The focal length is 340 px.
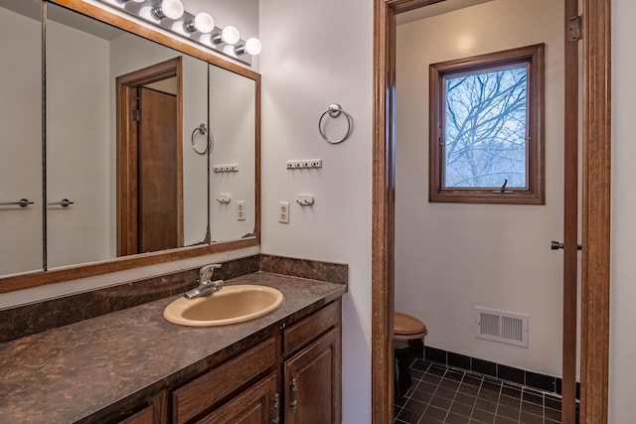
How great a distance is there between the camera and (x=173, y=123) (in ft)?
5.08

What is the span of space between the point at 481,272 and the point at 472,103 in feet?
3.94

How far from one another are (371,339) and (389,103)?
3.55 feet

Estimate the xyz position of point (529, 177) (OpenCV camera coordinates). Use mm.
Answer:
(1365, -225, 2199)

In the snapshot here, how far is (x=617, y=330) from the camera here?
1153 millimetres

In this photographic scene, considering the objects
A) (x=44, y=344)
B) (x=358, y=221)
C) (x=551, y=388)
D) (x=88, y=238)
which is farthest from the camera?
(x=551, y=388)

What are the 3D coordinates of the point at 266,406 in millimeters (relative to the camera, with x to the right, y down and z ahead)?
(-176, 671, 1173)

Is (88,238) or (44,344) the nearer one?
(44,344)

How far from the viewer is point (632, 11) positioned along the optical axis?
3.67 ft

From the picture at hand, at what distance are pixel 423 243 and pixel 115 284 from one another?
203 cm

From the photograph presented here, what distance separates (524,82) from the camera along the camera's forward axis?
7.34 ft

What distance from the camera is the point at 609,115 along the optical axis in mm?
1148

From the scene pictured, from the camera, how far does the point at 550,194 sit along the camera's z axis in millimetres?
2115

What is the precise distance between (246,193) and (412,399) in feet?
5.30

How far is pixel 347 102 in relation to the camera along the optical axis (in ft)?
5.32

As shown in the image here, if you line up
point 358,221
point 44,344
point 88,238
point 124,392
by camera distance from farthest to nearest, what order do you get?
1. point 358,221
2. point 88,238
3. point 44,344
4. point 124,392

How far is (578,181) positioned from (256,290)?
1400 mm

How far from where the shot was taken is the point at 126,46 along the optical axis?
132cm

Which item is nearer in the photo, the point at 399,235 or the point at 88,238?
the point at 88,238

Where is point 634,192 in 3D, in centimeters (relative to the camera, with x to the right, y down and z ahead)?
(104, -7, 112)

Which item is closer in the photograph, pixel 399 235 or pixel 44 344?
pixel 44 344

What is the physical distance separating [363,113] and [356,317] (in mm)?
956

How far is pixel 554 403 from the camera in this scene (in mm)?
2045
